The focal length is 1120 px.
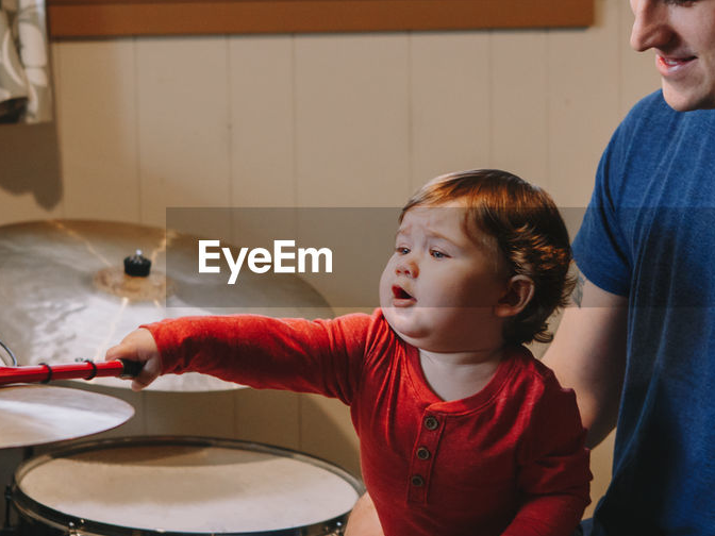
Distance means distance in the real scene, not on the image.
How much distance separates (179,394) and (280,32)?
23.7 inches

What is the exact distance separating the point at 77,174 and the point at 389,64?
0.53 m

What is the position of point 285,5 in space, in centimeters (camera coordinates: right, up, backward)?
(-11, 42, -178)

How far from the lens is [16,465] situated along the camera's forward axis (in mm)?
1792

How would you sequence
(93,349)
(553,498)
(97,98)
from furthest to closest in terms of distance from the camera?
(97,98)
(93,349)
(553,498)

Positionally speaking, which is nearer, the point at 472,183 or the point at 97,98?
the point at 472,183

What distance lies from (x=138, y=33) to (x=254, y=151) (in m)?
0.26

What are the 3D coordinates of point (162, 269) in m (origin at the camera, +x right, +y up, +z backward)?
(-0.27, 0.00, -1.58)

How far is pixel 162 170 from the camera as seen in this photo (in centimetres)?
180

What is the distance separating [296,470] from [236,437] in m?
0.35

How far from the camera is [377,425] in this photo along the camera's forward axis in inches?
42.5

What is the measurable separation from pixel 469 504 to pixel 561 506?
83 millimetres

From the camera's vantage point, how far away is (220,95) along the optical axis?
1797 mm

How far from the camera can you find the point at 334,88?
1810 millimetres

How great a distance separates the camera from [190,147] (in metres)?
1.81

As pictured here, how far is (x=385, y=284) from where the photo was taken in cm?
108

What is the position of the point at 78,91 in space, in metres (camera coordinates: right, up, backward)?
(-0.44, 0.28, -1.77)

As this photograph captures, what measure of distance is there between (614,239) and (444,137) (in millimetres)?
705

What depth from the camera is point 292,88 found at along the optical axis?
1804 mm

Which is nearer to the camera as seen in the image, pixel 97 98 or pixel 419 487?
pixel 419 487

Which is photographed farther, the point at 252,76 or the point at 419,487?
the point at 252,76

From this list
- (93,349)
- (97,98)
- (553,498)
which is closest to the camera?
(553,498)

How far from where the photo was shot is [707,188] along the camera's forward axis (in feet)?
3.41
